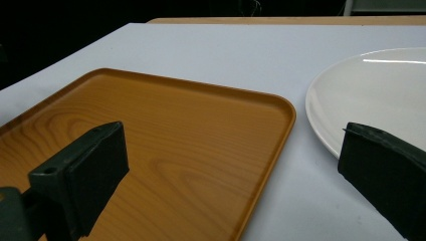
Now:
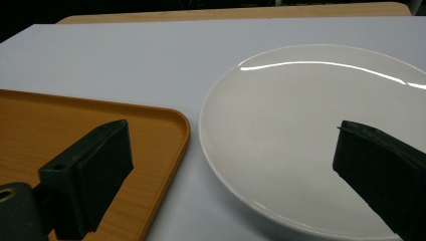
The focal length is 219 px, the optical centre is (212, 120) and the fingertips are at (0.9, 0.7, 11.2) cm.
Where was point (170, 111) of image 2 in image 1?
[272, 97]
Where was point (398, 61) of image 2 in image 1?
out of view
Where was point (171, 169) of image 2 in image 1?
[278, 145]
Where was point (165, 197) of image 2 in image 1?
[272, 168]
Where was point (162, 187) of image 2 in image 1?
[270, 159]
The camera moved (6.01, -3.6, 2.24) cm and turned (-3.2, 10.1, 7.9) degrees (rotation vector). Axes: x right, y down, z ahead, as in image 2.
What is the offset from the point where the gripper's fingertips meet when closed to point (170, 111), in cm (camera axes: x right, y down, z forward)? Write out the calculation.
Same point in image 1: (272, 97)
Lens distortion: small
With the camera's turn undone = (272, 97) rotated by (3.2, -10.1, -7.9) degrees = (228, 80)
Disparity in x = 228 - 170 = 58 px
Pixels from centre = 228 - 212 = 16 px
Depth = (focal length * move right - pixels from centre * move ahead) / disparity = (219 * 6.01 - 16 * 2.24) / 58 = (1316.19 - 35.84) / 58 = 1280.35 / 58 = 22.1 cm
Right of the camera = (x - centre x) * depth / focal length = (170 - 212) * 22.1 / 219 = -4.2 cm
Down from the camera = (y - centre y) * depth / focal length = (111 - 120) * 22.1 / 219 = -0.9 cm
Offset = (right, down, depth) - fingertips = (-4.2, -0.9, 22.1) - (0.9, 0.7, 11.2) = (-5.1, -1.6, 10.9) cm
Between the fingers? no
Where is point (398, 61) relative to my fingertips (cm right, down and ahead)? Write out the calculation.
Same point in image 1: out of view, so can't triangulate
Depth by eye ≈ 21.4 cm
Right of the camera = (x - centre x) * depth / focal length = (398 - 212) * 21.4 / 219 = 18.2 cm
Down from the camera = (y - centre y) * depth / focal length = (61 - 120) * 21.4 / 219 = -5.8 cm
Offset = (right, down, depth) - fingertips = (18.2, -5.8, 21.4) - (0.9, 0.7, 11.2) = (17.3, -6.5, 10.2) cm
Between the fingers? no
